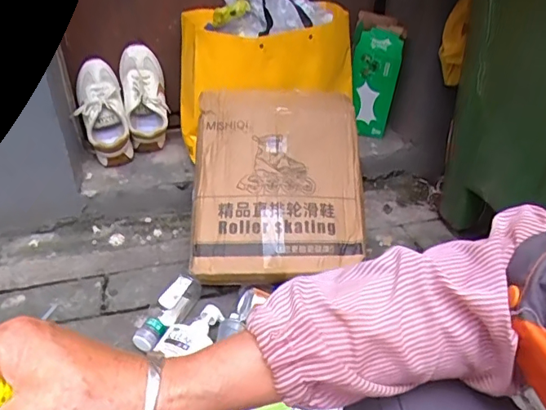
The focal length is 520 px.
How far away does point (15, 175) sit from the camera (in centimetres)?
111.7

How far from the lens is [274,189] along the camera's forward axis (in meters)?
1.02

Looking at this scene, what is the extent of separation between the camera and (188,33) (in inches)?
44.51

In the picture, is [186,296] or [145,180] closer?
[186,296]

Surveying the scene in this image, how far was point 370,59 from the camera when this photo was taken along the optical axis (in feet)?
4.12

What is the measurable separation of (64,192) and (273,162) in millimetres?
478

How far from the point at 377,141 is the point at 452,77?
253 millimetres

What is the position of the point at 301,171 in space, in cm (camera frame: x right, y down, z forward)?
(5.7, -6.7, 102.6)

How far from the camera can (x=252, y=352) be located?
0.30 m

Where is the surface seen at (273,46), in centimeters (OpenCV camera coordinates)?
(0.2, -31.7, 103.9)

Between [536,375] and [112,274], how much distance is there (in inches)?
36.60

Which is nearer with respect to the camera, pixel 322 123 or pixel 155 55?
pixel 322 123

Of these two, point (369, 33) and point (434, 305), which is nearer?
point (434, 305)

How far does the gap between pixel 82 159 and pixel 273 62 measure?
51.8cm

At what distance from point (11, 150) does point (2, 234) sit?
0.20 meters

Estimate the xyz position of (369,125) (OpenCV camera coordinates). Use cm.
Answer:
(25.3, -20.9, 135.9)

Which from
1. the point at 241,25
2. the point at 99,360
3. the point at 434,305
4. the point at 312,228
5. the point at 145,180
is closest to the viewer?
the point at 99,360

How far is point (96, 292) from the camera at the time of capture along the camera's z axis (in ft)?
3.40

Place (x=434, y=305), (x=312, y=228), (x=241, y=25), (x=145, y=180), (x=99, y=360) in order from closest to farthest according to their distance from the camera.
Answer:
(x=99, y=360) < (x=434, y=305) < (x=312, y=228) < (x=241, y=25) < (x=145, y=180)

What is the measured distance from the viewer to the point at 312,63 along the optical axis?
45.13 inches

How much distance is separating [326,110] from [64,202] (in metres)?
0.61

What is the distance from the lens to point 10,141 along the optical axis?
42.87 inches

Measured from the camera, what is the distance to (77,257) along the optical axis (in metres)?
1.12
